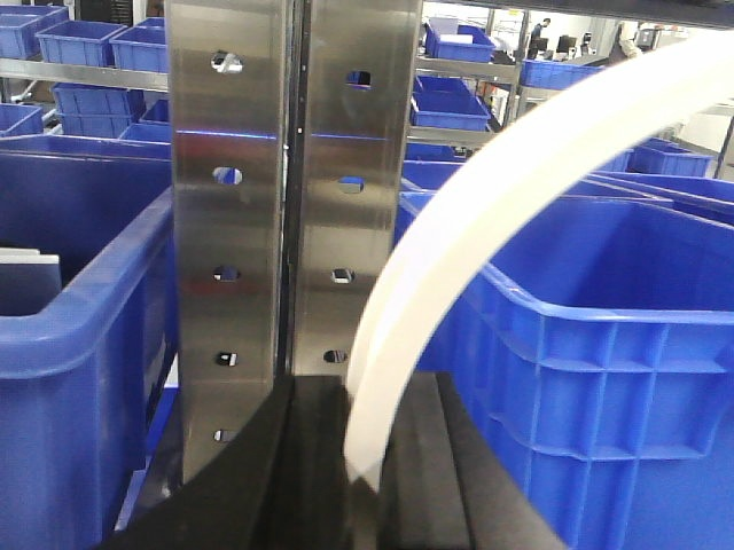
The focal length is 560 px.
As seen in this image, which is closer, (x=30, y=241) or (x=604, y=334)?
(x=604, y=334)

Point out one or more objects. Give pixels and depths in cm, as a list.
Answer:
- white PVC pipe (482,195): 8.2 cm

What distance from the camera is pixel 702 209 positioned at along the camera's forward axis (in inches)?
30.40

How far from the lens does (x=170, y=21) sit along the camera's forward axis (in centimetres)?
22.0

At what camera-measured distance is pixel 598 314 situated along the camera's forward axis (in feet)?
0.894

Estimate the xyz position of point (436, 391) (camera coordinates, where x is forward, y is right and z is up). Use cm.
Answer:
(10.3, 1.5, -2.6)

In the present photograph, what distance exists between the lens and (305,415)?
9.9 centimetres

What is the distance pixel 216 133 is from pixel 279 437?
17.7cm

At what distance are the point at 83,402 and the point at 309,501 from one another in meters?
0.182

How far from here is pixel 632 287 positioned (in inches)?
25.62

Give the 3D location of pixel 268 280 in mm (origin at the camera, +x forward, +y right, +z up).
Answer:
(273, -41, -15)

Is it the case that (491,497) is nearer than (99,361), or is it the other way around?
(491,497)

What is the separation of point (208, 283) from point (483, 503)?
214 millimetres

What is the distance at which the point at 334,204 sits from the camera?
25.6cm

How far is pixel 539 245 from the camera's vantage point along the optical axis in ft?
2.252

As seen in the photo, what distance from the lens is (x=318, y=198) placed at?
253mm
